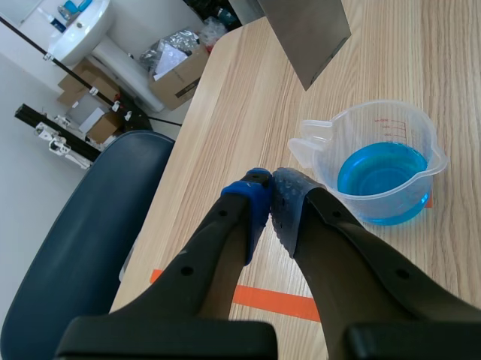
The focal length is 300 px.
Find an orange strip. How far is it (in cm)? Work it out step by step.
Pixel: (293, 305)
Edge pixels: (276, 312), (280, 292)
Size in the image = sqrt((280 - 276)^2 + (312 - 292)^2) = 20 px
Real size ≈ 2.0 cm
Distance from the camera = focal length * real size / size in the image = 300 * 2.0 / 20 = 30.0 cm
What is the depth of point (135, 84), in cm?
214.0
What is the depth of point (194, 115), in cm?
56.2
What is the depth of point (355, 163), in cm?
29.1
